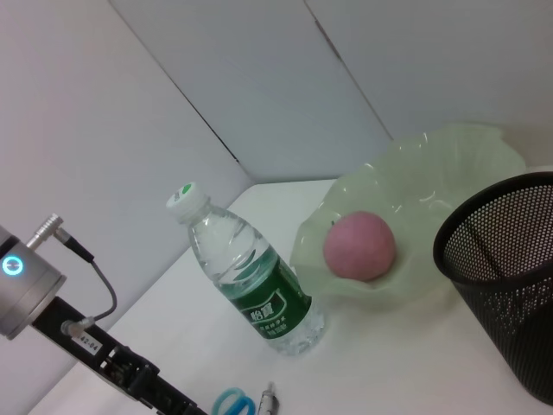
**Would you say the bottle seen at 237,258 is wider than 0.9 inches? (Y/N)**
Y

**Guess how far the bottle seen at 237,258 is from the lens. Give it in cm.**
43.3 centimeters

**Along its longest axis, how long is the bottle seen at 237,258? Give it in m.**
0.181 meters

